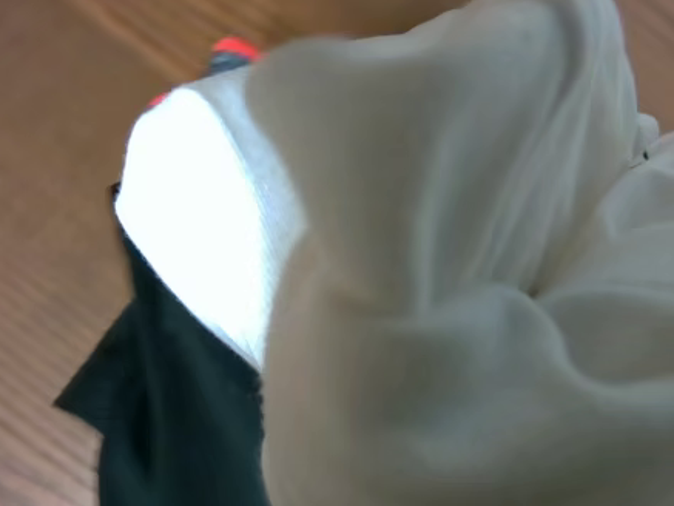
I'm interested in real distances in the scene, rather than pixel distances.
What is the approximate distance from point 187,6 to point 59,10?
0.062 meters

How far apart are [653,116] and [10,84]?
338 mm

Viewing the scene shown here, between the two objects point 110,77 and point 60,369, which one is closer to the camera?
point 60,369

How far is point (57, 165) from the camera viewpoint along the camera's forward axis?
0.256m

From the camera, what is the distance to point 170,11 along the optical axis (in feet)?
0.890

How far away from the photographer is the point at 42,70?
0.264 m

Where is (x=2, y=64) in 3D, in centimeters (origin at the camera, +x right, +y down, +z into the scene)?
(-16.1, -9.2, 26.4)

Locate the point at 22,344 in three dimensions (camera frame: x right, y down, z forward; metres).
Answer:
(-0.141, 0.042, 0.242)

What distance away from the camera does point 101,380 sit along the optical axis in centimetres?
22.5

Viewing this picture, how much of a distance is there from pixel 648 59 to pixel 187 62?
0.852 feet

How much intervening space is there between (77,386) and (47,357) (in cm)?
2.4

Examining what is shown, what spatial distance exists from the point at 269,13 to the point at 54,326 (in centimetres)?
18.8

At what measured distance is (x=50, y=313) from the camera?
24.4cm

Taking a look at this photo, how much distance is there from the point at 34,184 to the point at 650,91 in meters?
0.330

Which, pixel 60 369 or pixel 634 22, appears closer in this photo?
pixel 60 369

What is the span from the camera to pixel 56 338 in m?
0.242

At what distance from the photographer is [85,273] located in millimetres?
248

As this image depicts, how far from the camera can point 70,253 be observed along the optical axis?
0.249m

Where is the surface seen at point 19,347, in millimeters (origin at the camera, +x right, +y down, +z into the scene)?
(-142, 43, 242)

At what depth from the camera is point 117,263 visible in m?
0.249
